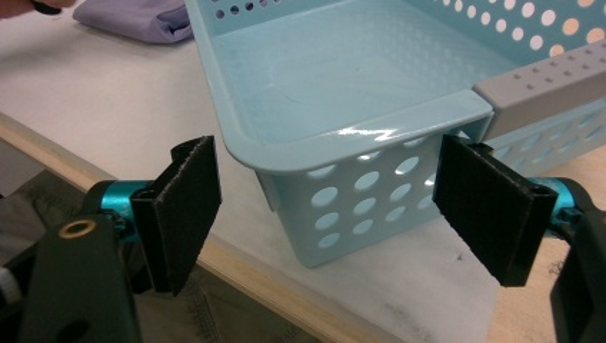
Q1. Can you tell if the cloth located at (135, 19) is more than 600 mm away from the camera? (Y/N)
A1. N

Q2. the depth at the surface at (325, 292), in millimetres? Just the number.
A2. 136

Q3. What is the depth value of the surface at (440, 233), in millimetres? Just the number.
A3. 147

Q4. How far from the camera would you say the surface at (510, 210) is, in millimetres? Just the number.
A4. 72

